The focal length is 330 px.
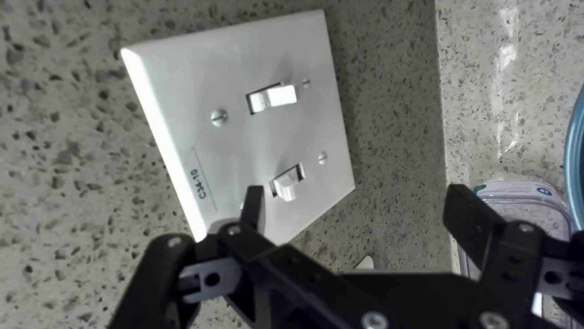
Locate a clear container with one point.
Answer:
[524,208]

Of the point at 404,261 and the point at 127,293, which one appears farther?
the point at 404,261

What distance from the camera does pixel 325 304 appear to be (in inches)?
2.91

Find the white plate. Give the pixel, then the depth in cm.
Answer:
[200,75], 14.0 cm

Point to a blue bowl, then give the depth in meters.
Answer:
(570,160), 0.174 meters

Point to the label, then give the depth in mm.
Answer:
(198, 183), 143 mm

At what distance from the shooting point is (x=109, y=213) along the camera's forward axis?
124mm

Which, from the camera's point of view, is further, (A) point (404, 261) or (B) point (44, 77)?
(A) point (404, 261)

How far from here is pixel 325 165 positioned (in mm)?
205

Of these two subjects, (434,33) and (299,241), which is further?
(434,33)

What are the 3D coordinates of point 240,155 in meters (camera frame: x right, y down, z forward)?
(-0.025, -0.005, 0.158)

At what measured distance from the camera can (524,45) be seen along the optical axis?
0.259 metres

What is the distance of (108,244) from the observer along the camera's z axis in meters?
0.125

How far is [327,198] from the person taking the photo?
0.211 metres

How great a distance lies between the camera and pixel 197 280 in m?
0.112

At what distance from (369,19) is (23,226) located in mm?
216

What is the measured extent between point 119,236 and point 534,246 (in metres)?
0.144

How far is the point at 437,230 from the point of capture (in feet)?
1.144

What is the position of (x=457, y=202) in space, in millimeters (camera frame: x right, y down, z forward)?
(73, 17, 150)

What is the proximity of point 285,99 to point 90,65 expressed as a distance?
0.082m

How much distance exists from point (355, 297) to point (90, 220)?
98 millimetres
